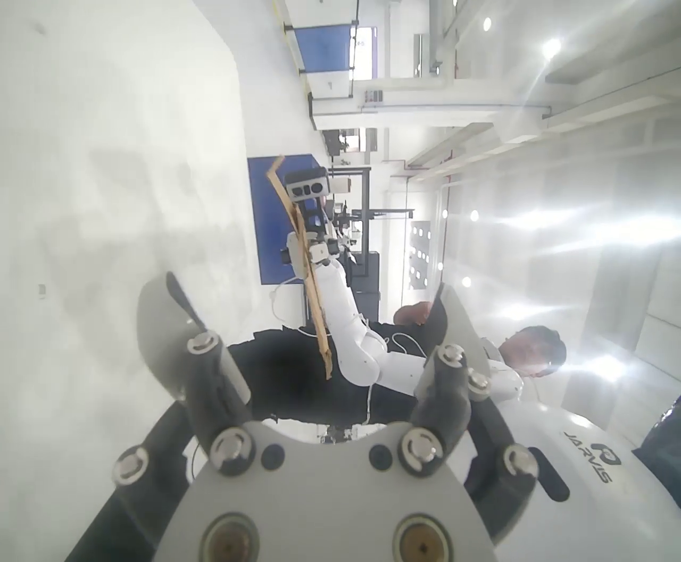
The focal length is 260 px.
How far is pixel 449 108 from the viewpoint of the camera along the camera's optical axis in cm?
553.4

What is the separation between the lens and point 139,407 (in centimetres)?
27.6

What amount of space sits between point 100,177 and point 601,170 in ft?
24.597

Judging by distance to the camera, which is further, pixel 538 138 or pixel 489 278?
pixel 489 278

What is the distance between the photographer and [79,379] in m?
0.208

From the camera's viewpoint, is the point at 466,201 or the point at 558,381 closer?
the point at 558,381

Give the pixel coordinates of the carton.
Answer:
(302,249)

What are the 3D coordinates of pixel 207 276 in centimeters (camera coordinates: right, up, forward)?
(-21.2, 0.8, 43.5)

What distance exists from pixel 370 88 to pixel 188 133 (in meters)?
6.721

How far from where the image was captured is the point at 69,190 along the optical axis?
0.204 metres

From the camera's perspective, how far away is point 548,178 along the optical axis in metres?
5.551

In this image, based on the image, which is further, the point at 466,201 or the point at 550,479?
the point at 466,201

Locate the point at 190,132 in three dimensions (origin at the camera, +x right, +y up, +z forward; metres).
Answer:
(-0.220, 0.232, 0.386)

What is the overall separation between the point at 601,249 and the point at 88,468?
745.5cm

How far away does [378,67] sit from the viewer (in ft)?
18.867

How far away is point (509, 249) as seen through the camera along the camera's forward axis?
21.114 feet

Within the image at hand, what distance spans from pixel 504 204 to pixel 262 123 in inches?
252.71

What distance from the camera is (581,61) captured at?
4.117 metres
